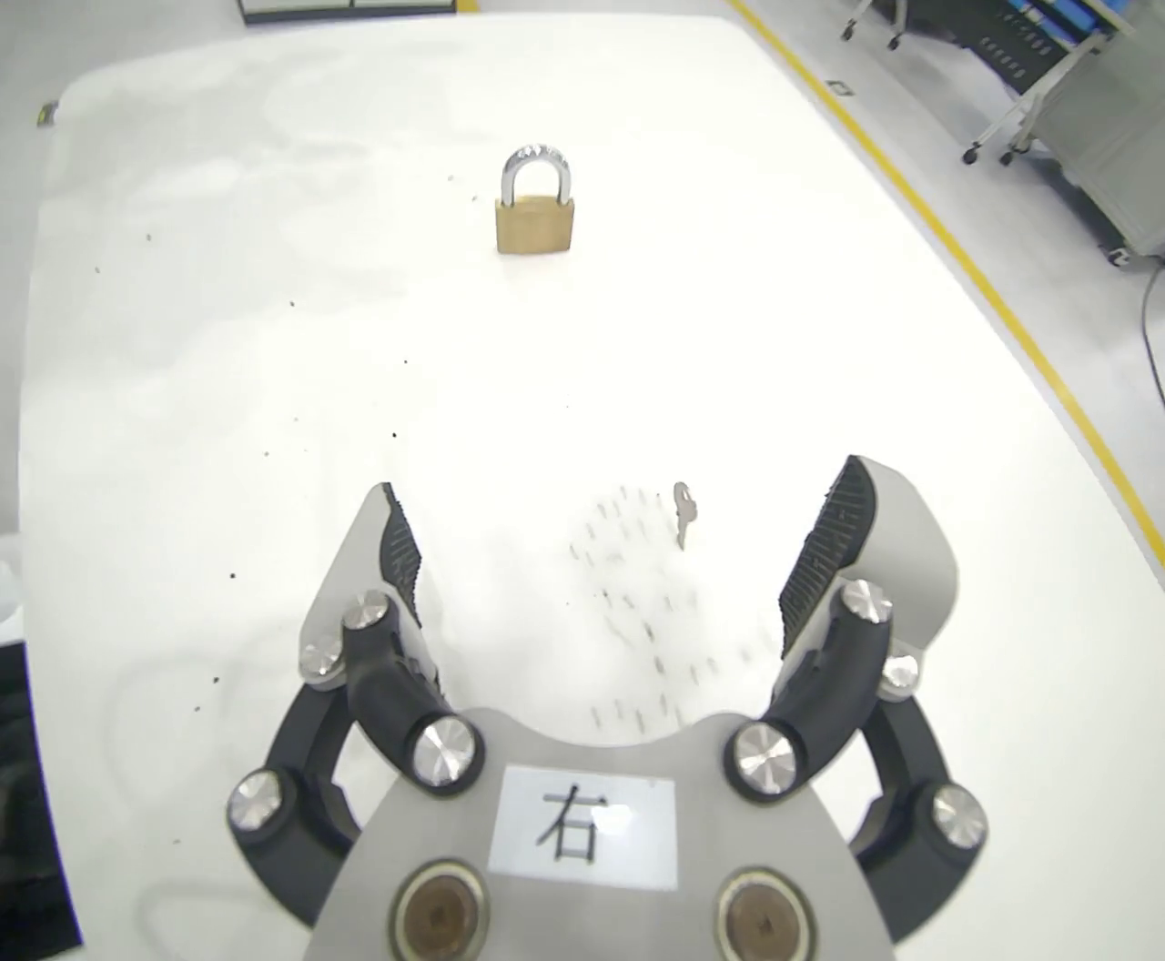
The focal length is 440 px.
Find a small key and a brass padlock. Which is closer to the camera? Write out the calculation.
Small key: pixel (681, 511), depth ≈ 21.9 cm
Brass padlock: pixel (536, 213), depth ≈ 24.1 cm
Depths: 21.9 < 24.1
Closer to the camera: small key
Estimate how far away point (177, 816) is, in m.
0.140
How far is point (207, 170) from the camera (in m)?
0.254
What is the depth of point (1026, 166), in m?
2.081
